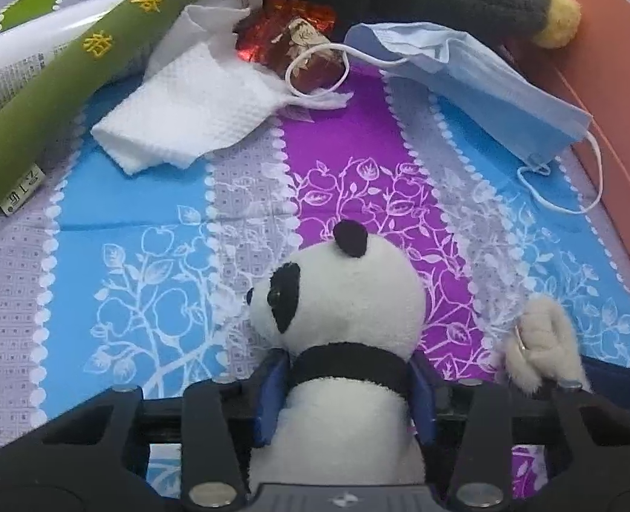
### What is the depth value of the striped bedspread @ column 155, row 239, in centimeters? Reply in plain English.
It's roughly 20 cm from the lens.

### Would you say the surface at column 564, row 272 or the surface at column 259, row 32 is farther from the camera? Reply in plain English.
The surface at column 259, row 32 is more distant.

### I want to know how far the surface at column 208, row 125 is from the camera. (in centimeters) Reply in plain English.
The depth is 23 cm.

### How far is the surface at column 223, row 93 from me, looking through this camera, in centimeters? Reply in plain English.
I'd estimate 24 cm.

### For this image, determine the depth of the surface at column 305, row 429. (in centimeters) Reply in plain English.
Roughly 11 cm.

